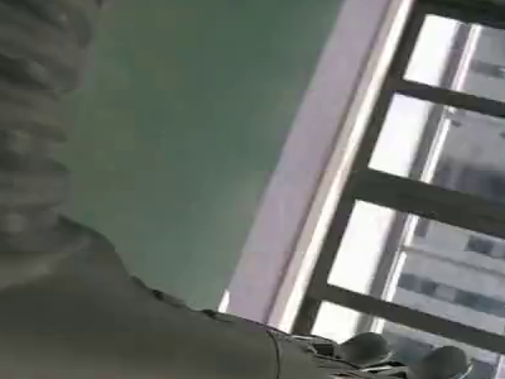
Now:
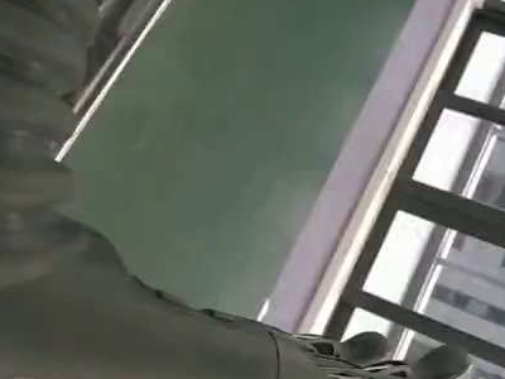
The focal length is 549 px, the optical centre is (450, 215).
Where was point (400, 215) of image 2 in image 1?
[359, 204]
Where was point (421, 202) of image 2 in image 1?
[379, 190]
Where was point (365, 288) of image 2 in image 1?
[330, 281]
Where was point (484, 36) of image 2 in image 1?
[429, 18]
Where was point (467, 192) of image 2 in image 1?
[426, 178]
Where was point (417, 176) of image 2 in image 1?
[373, 164]
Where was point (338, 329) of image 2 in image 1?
[307, 322]
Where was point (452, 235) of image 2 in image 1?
[414, 222]
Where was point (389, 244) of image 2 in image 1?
[350, 235]
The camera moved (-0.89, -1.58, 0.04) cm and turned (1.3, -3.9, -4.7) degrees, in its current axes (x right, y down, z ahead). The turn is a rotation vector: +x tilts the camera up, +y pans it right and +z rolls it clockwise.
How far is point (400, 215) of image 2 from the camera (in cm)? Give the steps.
Match in image 1: (359, 204)
Lens distortion: small
Without the rotation = (359, 204) rotated by (-1.3, 3.9, 4.7) degrees = (398, 211)
Shift in y = 211 - 215 = -4 px, too small to triangulate
Estimated depth ≈ 292.1 cm
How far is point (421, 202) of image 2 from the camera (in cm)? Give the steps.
Match in image 1: (379, 190)
Lens distortion: small
Without the rotation = (379, 190) rotated by (-1.3, 3.9, 4.7) degrees = (418, 198)
Shift in y = 198 - 202 = -4 px, too small to triangulate
Estimated depth ≈ 292.1 cm
